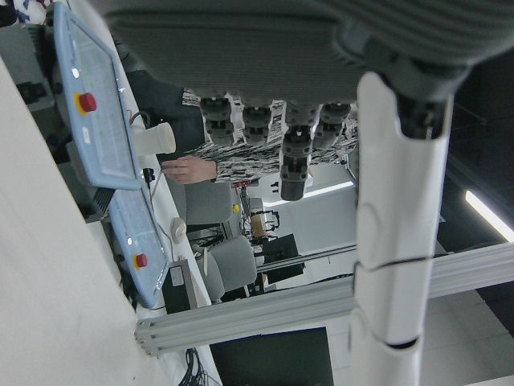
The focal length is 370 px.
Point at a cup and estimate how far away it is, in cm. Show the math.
Position in the image: (156, 140)
Opposite edges: (153, 127), (155, 153)
Size in the image = √((155 - 153)² + (153 - 127)²) = 26 px
Physical size ≈ 6.5 cm
Distance = focal length · physical size / size in the image = 370 · 6.5 / 26 = 92.5 cm
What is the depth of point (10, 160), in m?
0.44
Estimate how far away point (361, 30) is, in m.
0.07
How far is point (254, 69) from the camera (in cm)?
8.5
